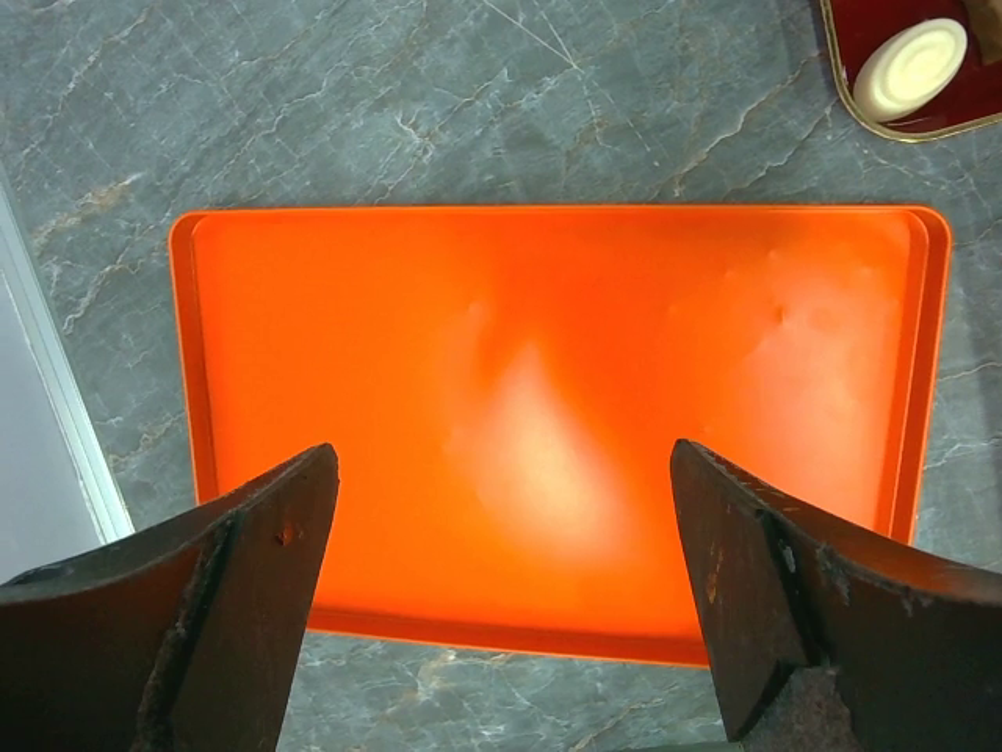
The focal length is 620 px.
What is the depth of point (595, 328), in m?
0.265
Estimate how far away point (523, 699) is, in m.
0.307
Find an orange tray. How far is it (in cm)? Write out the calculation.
Location: (548, 314)
Edge pixels: (191, 436), (927, 436)
Size in pixels = 927 − 191 = 736 px
True size ≈ 33.2 cm
Depth = focal length × true size / size in pixels = 620 × 33.2 / 736 = 28.0 cm
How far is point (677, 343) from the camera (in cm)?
26.2
